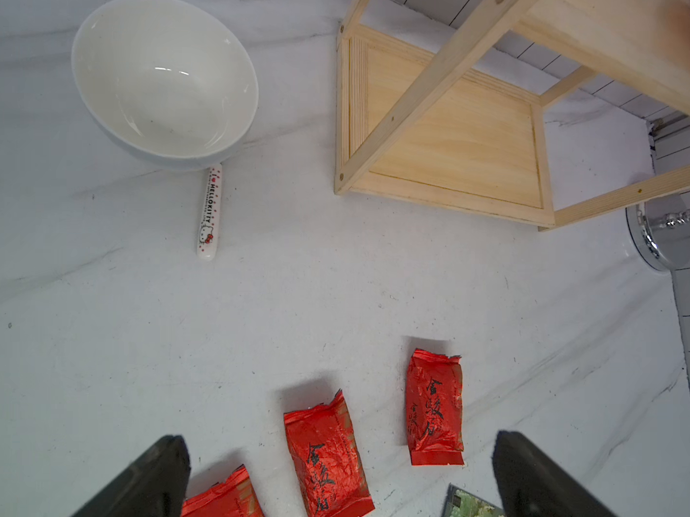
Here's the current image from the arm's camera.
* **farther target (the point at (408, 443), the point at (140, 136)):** the point at (408, 443)
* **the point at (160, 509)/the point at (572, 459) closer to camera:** the point at (160, 509)
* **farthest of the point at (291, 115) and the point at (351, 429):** the point at (291, 115)
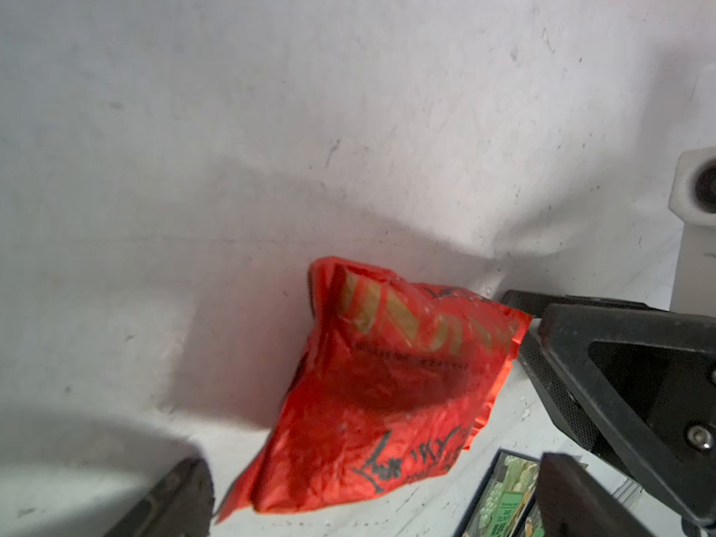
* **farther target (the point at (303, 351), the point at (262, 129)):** the point at (303, 351)
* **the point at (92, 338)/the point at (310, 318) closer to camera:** the point at (92, 338)
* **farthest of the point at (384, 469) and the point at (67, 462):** the point at (384, 469)
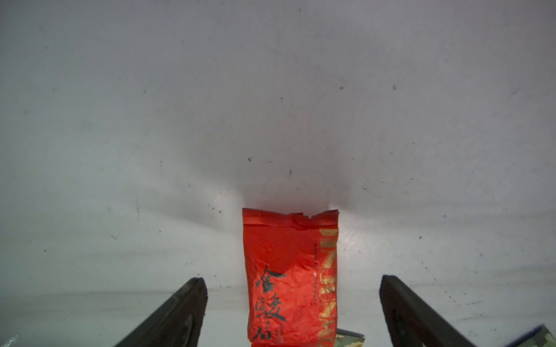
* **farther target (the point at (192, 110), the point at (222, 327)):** the point at (222, 327)
